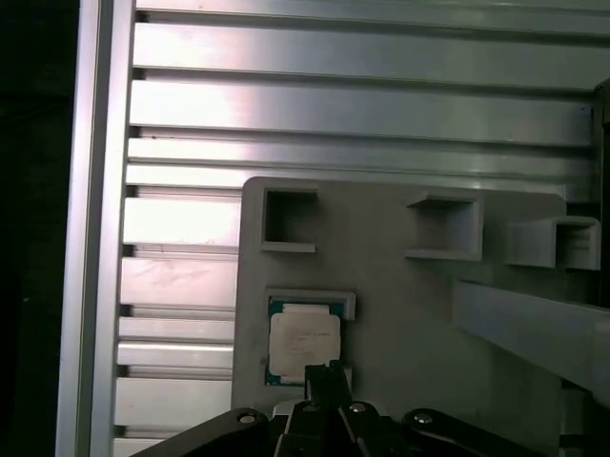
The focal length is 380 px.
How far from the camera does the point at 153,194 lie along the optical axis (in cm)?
25.5

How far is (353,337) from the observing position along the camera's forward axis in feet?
0.81

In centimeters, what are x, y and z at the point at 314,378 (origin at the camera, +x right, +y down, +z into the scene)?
(0.4, 5.6, 14.6)

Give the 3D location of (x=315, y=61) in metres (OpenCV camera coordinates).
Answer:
(0.008, -0.117, 0.258)

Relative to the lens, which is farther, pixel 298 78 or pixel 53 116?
pixel 53 116

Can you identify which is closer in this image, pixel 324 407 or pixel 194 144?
pixel 324 407

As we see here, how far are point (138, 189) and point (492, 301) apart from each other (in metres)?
0.23

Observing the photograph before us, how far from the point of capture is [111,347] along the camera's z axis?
248mm

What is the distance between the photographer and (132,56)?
255 millimetres

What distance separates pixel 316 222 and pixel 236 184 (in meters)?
0.06

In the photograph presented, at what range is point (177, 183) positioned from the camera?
0.25 meters

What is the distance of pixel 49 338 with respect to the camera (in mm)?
1072

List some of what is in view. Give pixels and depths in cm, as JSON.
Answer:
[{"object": "cpu", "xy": [300, 346], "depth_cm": 23.1}]

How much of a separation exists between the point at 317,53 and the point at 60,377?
0.909 ft

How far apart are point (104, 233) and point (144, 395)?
111 mm

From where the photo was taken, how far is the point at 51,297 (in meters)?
1.07

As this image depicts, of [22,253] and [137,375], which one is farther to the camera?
[22,253]

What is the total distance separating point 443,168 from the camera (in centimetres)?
25.9
